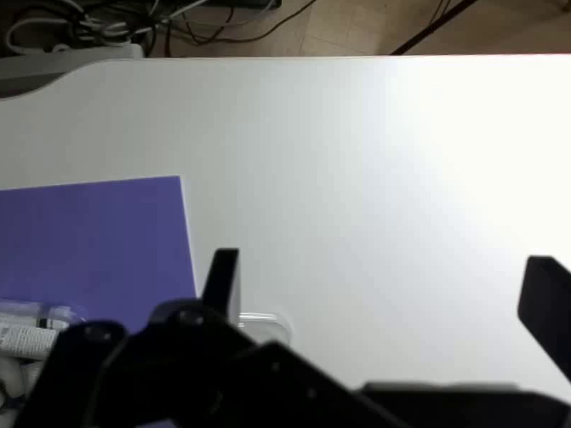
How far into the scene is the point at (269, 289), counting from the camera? 0.474 metres.
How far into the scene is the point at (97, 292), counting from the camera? 0.451 metres.
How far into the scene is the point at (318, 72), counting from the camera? 0.438 metres.
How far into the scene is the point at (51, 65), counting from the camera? 1.059 metres.
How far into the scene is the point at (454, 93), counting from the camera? 0.459 metres.
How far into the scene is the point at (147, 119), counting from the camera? 0.426 metres.
